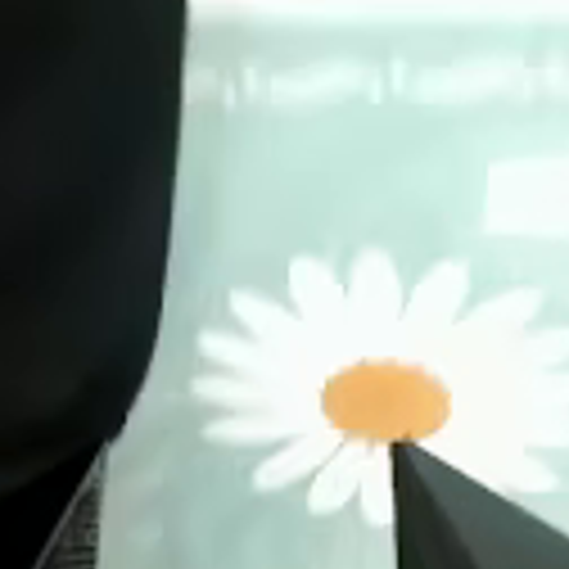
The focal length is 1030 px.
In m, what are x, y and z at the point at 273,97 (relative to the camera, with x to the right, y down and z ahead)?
(-0.003, -0.049, 0.268)

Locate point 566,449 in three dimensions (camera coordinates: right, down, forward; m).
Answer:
(0.094, 0.055, 0.350)

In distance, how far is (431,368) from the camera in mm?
330

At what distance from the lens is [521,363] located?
1.070 ft

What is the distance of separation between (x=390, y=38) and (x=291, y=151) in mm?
42

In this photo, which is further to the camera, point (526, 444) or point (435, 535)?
point (526, 444)

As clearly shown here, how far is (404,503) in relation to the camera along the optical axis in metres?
0.186

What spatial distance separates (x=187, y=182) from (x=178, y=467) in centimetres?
11.6

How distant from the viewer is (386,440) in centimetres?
35.0

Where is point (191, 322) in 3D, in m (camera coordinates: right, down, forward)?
(-0.030, 0.012, 0.329)

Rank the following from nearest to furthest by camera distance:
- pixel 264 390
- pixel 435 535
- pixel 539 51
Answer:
pixel 435 535, pixel 539 51, pixel 264 390

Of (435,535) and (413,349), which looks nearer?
(435,535)

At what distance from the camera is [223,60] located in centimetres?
26.2

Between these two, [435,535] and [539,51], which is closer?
[435,535]

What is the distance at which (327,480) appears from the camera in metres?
0.352

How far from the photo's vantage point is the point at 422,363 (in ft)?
1.082

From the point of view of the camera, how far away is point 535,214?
0.288m

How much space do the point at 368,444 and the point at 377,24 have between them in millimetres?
146

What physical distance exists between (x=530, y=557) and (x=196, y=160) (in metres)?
0.168

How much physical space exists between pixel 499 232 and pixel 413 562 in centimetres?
13.4

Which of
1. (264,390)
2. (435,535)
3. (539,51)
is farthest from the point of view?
(264,390)

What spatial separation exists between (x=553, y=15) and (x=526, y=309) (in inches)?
3.72

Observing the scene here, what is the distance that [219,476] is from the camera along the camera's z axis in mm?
361
